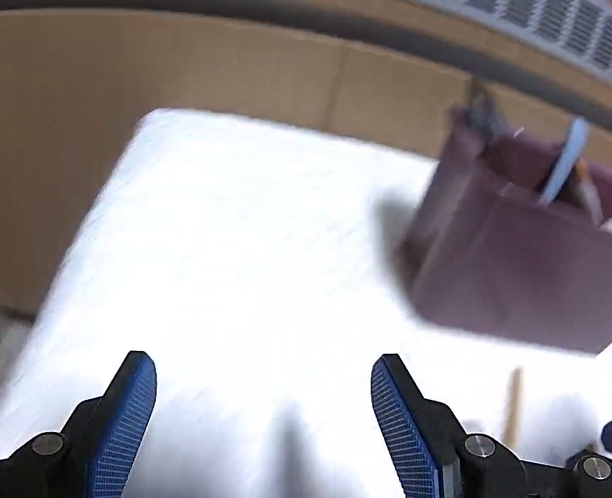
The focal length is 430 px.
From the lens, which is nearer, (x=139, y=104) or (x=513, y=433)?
(x=513, y=433)

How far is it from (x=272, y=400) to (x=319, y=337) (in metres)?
0.05

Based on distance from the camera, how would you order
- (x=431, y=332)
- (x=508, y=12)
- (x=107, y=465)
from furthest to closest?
(x=508, y=12) > (x=431, y=332) > (x=107, y=465)

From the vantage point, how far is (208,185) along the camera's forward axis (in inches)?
11.66

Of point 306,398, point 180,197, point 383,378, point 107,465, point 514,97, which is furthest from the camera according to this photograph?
point 514,97

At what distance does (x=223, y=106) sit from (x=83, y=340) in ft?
0.86

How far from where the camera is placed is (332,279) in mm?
258

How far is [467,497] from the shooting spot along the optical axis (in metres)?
0.07

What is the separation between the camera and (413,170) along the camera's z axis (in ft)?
1.25

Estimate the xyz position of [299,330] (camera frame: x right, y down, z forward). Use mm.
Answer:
(-3, 43, 225)

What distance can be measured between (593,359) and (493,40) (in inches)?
10.86

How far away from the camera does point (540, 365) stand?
0.804 feet

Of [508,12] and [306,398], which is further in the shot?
[508,12]

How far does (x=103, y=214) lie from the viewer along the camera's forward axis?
0.830 ft

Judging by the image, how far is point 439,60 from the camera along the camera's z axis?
1.156ft

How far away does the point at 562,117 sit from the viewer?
1.222ft

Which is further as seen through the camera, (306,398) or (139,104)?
(139,104)

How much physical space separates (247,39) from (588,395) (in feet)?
1.25

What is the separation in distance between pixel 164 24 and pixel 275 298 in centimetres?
25.9

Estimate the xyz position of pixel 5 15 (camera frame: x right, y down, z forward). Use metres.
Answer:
(-0.284, -0.229, 0.296)

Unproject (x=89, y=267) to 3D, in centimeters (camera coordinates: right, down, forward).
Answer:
(-12.1, 1.1, 22.0)

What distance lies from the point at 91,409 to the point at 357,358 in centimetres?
15.8

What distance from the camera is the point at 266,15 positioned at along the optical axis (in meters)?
0.33
